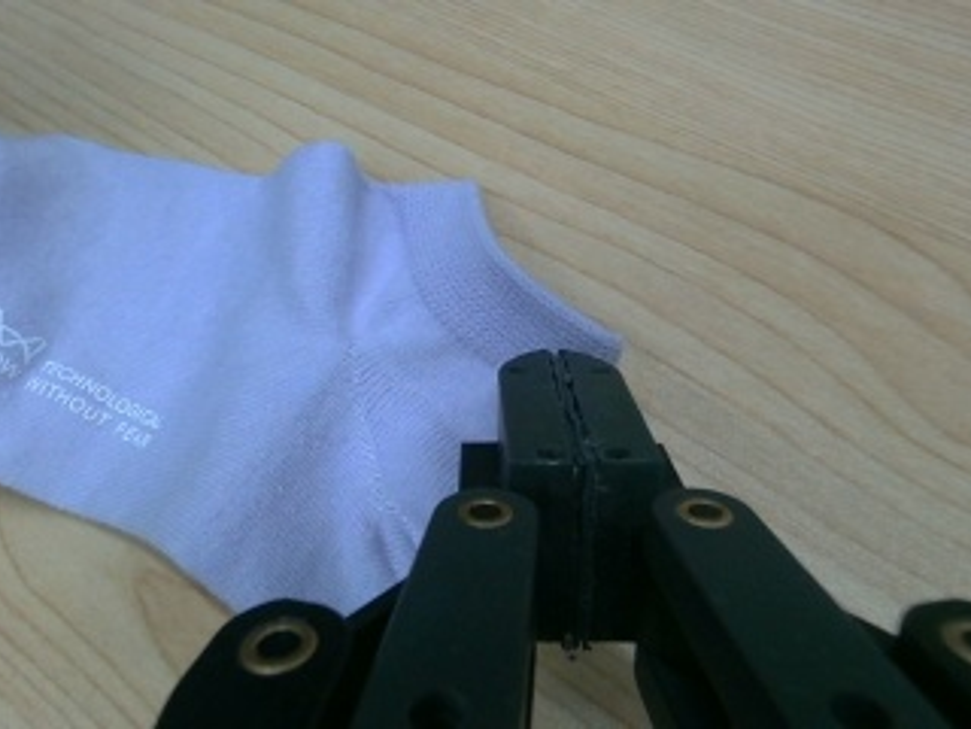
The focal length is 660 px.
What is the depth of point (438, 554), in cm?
6.4
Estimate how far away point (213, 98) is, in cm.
17.2
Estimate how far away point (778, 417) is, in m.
0.112
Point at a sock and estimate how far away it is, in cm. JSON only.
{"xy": [195, 344], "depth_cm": 11.8}
